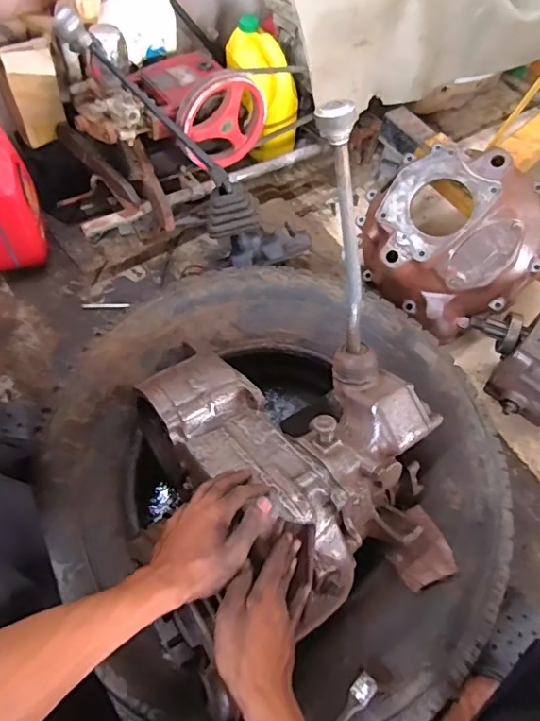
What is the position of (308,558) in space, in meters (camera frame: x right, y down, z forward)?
(0.041, 0.212, 0.587)

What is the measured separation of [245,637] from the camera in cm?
46.4

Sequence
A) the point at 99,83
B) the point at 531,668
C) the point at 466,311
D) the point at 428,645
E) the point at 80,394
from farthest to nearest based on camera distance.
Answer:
the point at 466,311
the point at 99,83
the point at 80,394
the point at 428,645
the point at 531,668

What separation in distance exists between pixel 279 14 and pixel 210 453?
93.6 centimetres

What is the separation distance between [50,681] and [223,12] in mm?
1279

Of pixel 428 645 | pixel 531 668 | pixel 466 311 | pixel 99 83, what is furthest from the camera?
pixel 466 311

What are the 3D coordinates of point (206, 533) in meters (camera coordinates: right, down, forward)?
(-0.062, 0.165, 0.523)

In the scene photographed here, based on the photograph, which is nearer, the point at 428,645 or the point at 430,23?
the point at 428,645

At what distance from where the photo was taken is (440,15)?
1.051 m

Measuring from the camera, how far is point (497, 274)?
0.949 meters

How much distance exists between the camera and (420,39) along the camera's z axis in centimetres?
105.8

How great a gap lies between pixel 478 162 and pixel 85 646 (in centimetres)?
90.5

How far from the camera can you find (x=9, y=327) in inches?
40.72

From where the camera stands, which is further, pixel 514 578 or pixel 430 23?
pixel 430 23

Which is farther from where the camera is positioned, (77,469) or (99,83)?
(99,83)

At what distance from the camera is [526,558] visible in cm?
93.4

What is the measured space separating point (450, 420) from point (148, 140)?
0.757 metres

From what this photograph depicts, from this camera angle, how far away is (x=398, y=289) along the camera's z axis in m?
1.042

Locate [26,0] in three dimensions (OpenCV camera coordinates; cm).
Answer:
(-44.6, -66.0, 90.9)

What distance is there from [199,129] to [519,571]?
976 mm

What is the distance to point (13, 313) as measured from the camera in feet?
3.355

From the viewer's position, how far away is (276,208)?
3.995 ft

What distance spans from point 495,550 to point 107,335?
64.9cm
